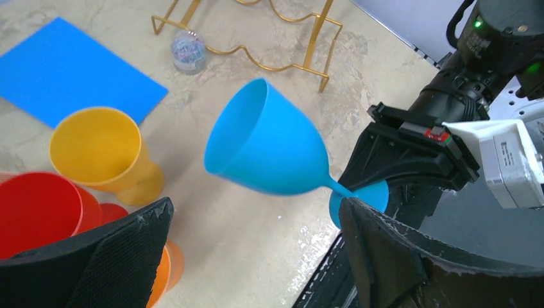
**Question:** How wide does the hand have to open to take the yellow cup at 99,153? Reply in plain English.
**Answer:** The yellow cup at 99,153: about 81 millimetres.

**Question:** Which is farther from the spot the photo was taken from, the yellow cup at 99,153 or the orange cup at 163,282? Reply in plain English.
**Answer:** It would be the yellow cup.

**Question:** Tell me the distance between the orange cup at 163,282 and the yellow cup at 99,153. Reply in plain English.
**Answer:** Around 171 millimetres.

